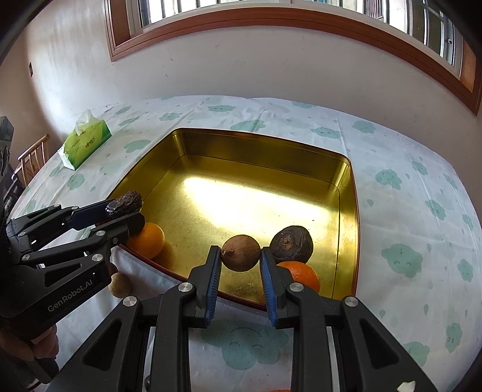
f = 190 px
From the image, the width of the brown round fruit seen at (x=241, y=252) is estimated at 2.4 cm.
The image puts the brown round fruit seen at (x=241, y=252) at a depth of 10.7 cm.
